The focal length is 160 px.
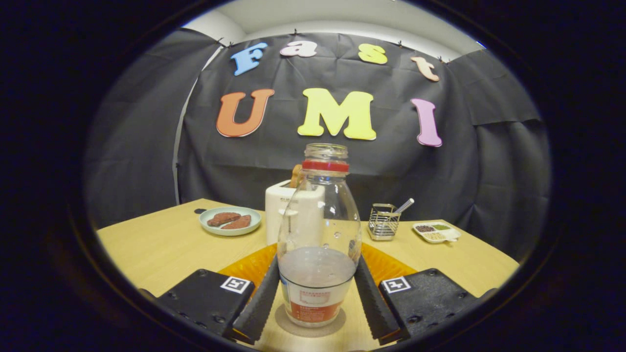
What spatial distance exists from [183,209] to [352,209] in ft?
2.139

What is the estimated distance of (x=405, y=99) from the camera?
0.594 meters

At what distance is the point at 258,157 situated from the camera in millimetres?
646

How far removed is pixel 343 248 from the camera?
0.300ft

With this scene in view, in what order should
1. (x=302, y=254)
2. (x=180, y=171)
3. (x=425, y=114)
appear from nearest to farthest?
(x=302, y=254), (x=425, y=114), (x=180, y=171)

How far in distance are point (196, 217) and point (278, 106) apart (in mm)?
617

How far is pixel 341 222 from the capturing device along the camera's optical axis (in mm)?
94

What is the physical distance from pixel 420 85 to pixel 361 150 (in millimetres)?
598

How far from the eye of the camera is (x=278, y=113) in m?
0.635

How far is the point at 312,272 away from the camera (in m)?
0.086

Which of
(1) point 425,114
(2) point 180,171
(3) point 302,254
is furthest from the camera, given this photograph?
(2) point 180,171

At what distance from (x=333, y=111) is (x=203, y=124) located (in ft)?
2.257

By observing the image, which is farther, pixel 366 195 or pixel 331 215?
pixel 366 195

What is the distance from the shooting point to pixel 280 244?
0.100 meters

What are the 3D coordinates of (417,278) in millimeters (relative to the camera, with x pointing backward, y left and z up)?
(-62, -57, -64)

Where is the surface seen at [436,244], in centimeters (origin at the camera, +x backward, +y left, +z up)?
(-32.6, -33.6, -20.1)

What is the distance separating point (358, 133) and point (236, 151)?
1.769 ft

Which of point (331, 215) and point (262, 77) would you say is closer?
point (331, 215)

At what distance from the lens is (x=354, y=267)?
0.096 meters

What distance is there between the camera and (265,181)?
0.650 metres

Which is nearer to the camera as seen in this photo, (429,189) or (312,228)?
(312,228)

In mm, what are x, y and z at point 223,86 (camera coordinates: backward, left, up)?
(-645, 549, 637)

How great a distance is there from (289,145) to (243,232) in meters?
0.429
